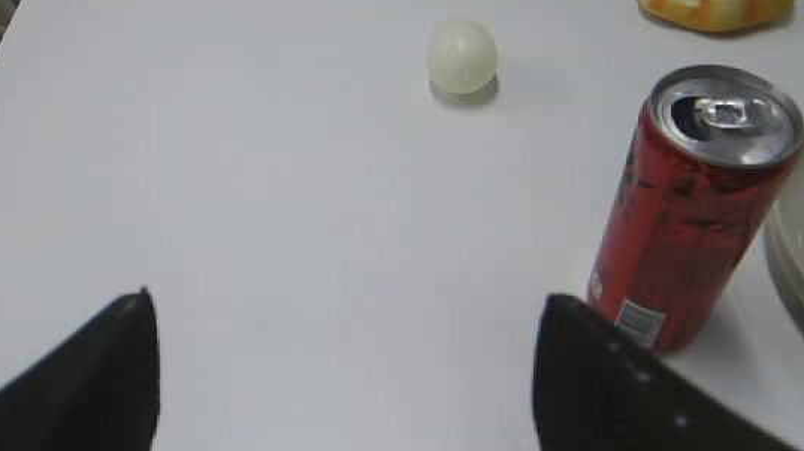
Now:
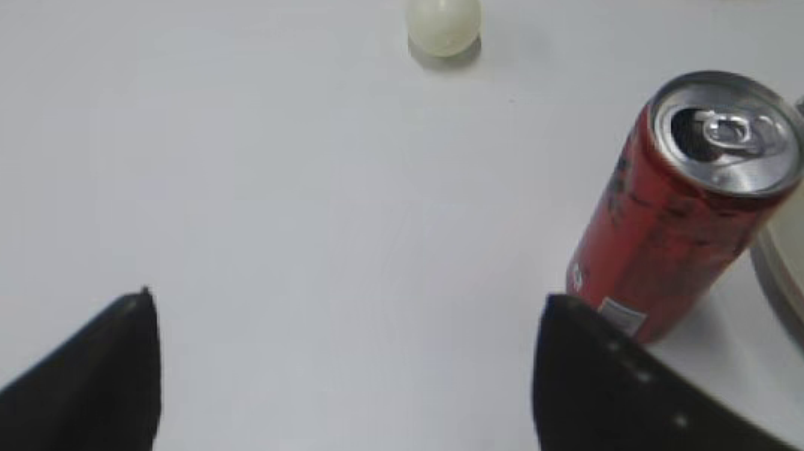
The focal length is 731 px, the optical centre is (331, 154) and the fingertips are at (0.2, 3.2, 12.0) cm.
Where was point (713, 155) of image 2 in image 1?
[712, 135]
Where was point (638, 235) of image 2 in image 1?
[648, 222]
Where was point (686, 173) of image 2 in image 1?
[687, 148]
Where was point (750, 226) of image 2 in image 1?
[755, 203]
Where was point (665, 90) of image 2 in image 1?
[665, 83]
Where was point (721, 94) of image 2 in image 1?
[717, 86]
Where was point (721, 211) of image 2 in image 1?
[722, 185]
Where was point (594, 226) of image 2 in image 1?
[609, 228]
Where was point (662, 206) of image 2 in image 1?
[667, 186]
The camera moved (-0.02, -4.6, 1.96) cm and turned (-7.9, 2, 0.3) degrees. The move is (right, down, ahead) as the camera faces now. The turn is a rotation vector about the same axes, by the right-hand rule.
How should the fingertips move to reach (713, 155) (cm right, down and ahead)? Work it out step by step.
Same point in image 1: (712, 135)
Lens distortion: small
With the camera's turn undone = (712, 135) rotated by (7.9, -2, -0.3) degrees = (685, 32)
Parallax in y = 32 − 155 = -123 px
Pixels from centre = 32 − 154 = -122 px
Depth = (focal length × move down − pixels from centre × move ahead) / parallax = (731 × (-4.6) − (-122) × 1.96) / (-123) = (-3362.6 − (-239.12)) / (-123) = -3123.48 / (-123) = 25.4 cm
Right of the camera ≈ 13.1 cm
Down from the camera ≈ 0.0 cm
From the fingertips = (right, down, depth) − fingertips = (13.1, 0.0, 25.4) − (0.2, 3.2, 12.0) = (12.9, -3.2, 13.4) cm
Is that point where the fingertips would close? no
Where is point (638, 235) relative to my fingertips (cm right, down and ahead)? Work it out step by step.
Same point in image 1: (648, 222)
Lens distortion: small
With the camera's turn undone = (648, 222) rotated by (7.9, -2, -0.3) degrees = (617, 119)
Parallax in y = 119 − 235 = -116 px
Pixels from centre = 119 − 154 = -35 px
Depth = (focal length × move down − pixels from centre × move ahead) / parallax = (731 × (-4.6) − (-35) × 1.96) / (-116) = (-3362.6 − (-68.6)) / (-116) = -3294 / (-116) = 28.4 cm
Right of the camera = (x − centre x) × depth / focal length = (638 − 331) × 28.4 / 731 = 11.9 cm
Down from the camera = (y − centre y) × depth / focal length = (235 − 154) × 28.4 / 731 = 3.1 cm
From the fingertips = (right, down, depth) − fingertips = (11.9, 3.1, 28.4) − (0.2, 3.2, 12.0) = (11.7, -0.1, 16.4) cm
Is that point where the fingertips would close? no
